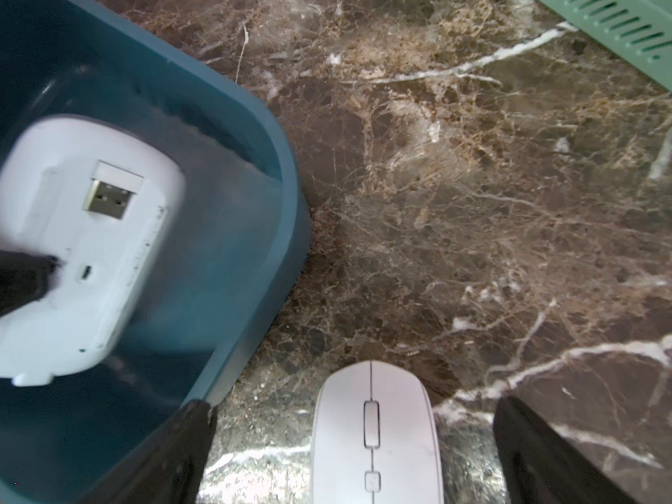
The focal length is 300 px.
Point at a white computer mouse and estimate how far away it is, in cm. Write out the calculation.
Location: (374, 447)
Endpoints: (312, 437), (436, 437)
Apparent span = 436 - 312 = 124 px
True span ≈ 5.5 cm
Depth = focal length * true span / apparent span = 300 * 5.5 / 124 = 13.3 cm
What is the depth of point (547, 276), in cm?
15.5
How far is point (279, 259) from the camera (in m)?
0.111
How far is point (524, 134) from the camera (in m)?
0.167
